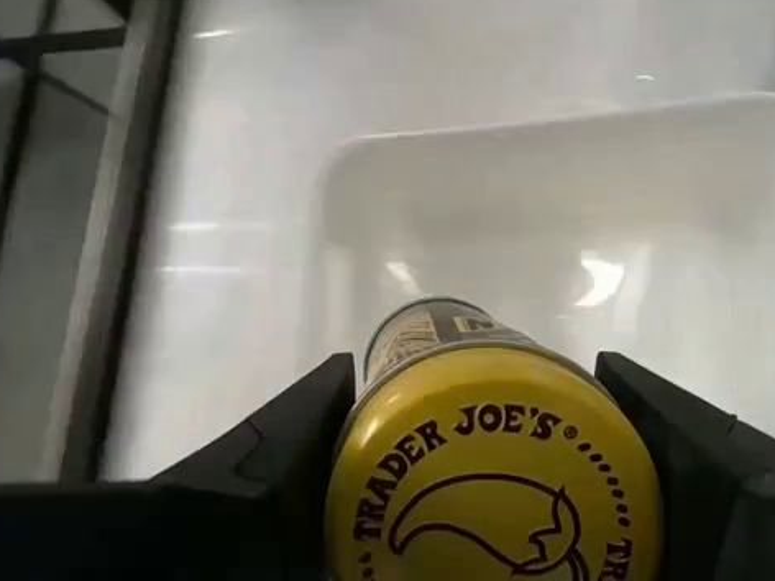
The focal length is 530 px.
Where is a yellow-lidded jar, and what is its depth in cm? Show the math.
Position in the image: (495, 483)
Edge pixels: (342, 439), (641, 439)
Size in pixels = 641 - 342 = 299 px
True size ≈ 4.0 cm
Distance = focal length * true size / size in pixels = 530 * 4.0 / 299 = 7.1 cm
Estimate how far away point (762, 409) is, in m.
0.233
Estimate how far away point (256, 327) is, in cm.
30.9
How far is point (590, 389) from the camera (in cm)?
7.1
